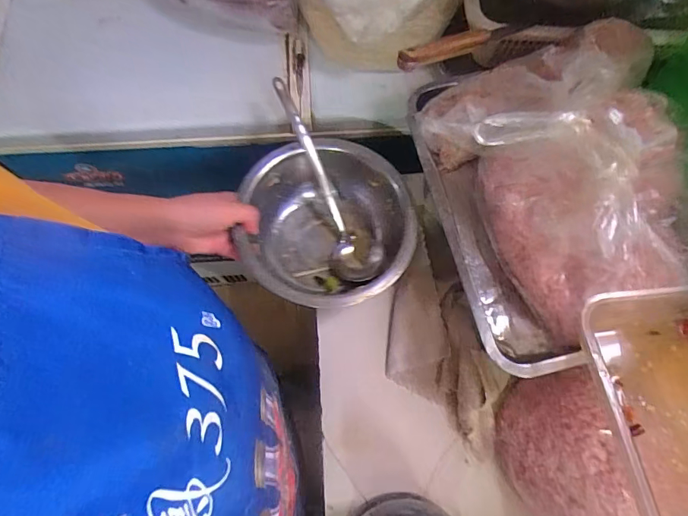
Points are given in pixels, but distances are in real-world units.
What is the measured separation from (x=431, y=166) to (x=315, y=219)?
0.592 ft

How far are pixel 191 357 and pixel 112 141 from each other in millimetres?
603

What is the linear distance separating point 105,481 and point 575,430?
1.434ft

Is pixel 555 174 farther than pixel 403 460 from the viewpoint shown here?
No

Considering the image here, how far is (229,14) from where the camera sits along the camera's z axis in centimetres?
65.0

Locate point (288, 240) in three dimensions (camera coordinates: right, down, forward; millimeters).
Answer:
(-78, -24, 634)

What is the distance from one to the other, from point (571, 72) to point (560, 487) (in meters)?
0.418

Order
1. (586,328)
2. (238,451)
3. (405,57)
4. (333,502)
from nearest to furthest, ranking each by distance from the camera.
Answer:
(238,451) < (586,328) < (405,57) < (333,502)

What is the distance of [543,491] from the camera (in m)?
0.486

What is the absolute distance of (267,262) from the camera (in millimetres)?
602

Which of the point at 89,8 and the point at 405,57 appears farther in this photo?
the point at 89,8

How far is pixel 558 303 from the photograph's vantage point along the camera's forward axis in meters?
0.473

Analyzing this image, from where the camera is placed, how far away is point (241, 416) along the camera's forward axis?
0.282 m

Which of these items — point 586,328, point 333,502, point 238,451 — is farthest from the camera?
point 333,502

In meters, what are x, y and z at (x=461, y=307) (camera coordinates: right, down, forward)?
(0.159, 0.067, 0.613)

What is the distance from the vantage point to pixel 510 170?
50.2cm

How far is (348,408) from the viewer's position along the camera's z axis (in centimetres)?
57.9

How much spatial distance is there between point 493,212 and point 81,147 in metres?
0.651

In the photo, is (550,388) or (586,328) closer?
(586,328)

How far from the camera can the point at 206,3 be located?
655 millimetres

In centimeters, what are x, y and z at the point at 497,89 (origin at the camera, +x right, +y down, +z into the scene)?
(17.0, -18.6, 50.1)

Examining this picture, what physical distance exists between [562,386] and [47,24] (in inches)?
40.73

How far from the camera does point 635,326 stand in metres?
0.456
